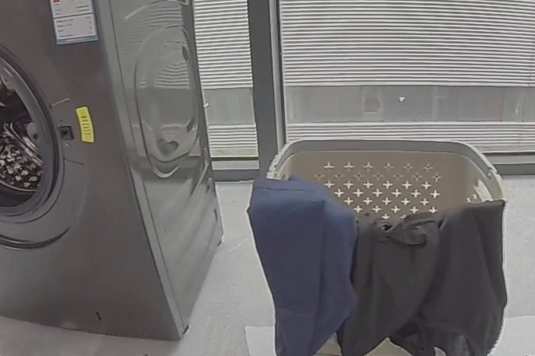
Left or right: which way does the blue garment at (x=300, y=228) travel to reach the black garment at (x=430, y=273) in this shot?
right

Does the blue garment at (x=300, y=228) measure under 20 centimeters across?
yes

